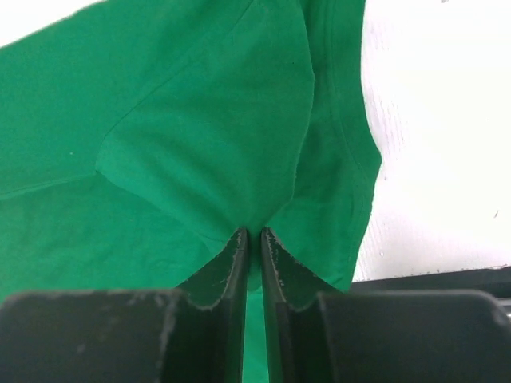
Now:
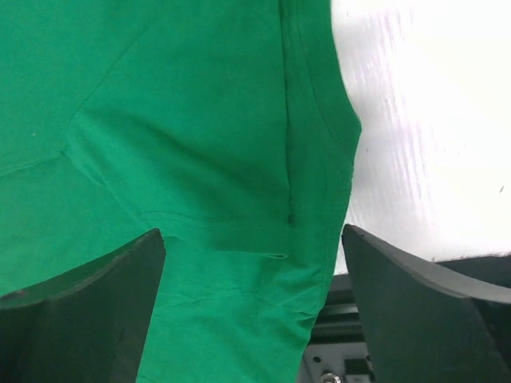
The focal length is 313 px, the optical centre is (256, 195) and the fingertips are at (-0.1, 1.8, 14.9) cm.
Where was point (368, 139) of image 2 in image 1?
[387, 170]
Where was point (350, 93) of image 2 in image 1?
[374, 132]
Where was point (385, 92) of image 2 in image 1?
[402, 133]
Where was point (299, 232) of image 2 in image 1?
[326, 247]
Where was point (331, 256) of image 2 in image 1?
[352, 266]
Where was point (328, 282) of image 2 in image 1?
[347, 287]
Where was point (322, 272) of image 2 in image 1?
[343, 280]
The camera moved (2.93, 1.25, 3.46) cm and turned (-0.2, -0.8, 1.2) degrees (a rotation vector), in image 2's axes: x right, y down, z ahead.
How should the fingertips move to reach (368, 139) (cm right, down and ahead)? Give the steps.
In image 1: (387, 170)
Lens distortion: small
With the camera's turn undone = (387, 170) rotated by (0.2, 0.8, -1.2) degrees = (392, 166)
Disparity in y = 166 - 139 = 27 px
Pixels from centre = 166 - 195 = -29 px
Depth = (focal length * move down - pixels from centre * move ahead) / disparity = (313 * 1.25 - (-29) * 3.46) / 27 = (391.25 - (-100.34)) / 27 = 491.59 / 27 = 18.2 cm
Right of the camera = (x - centre x) * depth / focal length = (368 - 256) * 18.2 / 313 = 6.5 cm
Down from the camera = (y - centre y) * depth / focal length = (139 - 195) * 18.2 / 313 = -3.3 cm
Offset = (right, down, depth) - fingertips = (6.5, -3.3, 18.2) - (-0.1, 1.8, 14.9) = (6.6, -5.1, 3.3) cm
Between the fingers? no
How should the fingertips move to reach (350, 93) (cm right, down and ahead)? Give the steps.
In image 1: (374, 132)
Lens distortion: small
With the camera's turn undone = (374, 132) rotated by (0.2, 0.8, -1.2) degrees = (378, 128)
Disparity in y = 128 - 93 = 35 px
Pixels from centre = 128 - 195 = -67 px
Depth = (focal length * move down - pixels from centre * move ahead) / disparity = (313 * 1.25 - (-67) * 3.46) / 35 = (391.25 - (-231.82)) / 35 = 623.07 / 35 = 17.8 cm
Right of the camera = (x - centre x) * depth / focal length = (350 - 256) * 17.8 / 313 = 5.3 cm
Down from the camera = (y - centre y) * depth / focal length = (93 - 195) * 17.8 / 313 = -5.8 cm
Offset = (right, down, depth) - fingertips = (5.3, -5.8, 17.8) - (-0.1, 1.8, 14.9) = (5.4, -7.6, 2.9) cm
Between the fingers? no
